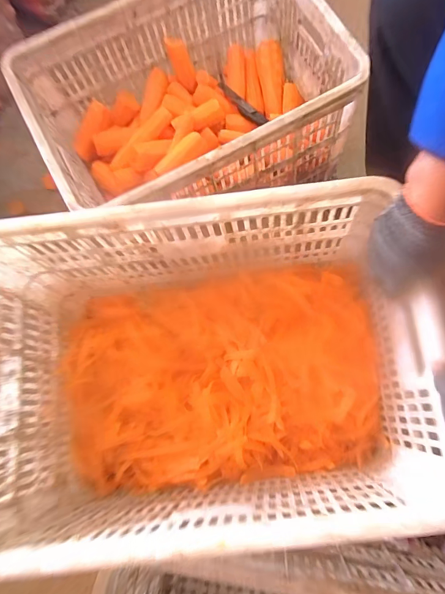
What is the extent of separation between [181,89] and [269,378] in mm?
603

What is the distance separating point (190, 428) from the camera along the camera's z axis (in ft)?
1.94

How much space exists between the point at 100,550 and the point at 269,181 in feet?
2.10

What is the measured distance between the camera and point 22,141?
96.2 cm

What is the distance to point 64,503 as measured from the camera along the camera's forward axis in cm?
57.3

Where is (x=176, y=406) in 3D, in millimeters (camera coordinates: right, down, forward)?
(-75, 201, 600)

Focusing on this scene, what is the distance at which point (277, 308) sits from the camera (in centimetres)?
60.7

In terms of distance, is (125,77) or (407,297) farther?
(125,77)

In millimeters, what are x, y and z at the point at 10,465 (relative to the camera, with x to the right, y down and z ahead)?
(-299, 249, 509)

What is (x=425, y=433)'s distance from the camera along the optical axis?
401mm

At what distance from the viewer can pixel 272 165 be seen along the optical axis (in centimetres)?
66.7

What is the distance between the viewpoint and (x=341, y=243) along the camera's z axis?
22.86 inches

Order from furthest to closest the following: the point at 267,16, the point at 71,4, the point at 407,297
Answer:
1. the point at 71,4
2. the point at 267,16
3. the point at 407,297

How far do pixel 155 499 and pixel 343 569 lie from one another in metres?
0.31

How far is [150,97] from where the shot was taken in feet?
2.62

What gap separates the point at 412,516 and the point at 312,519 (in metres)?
0.11

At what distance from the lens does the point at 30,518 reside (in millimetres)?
510

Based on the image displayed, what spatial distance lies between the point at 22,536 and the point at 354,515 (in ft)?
1.38

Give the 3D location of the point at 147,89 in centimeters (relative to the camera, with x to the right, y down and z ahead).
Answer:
(-14.4, -42.2, 79.4)

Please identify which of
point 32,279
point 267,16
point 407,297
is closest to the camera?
point 407,297

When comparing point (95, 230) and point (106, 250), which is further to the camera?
point (106, 250)

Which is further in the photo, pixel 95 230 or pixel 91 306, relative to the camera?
pixel 91 306

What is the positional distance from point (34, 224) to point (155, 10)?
471mm
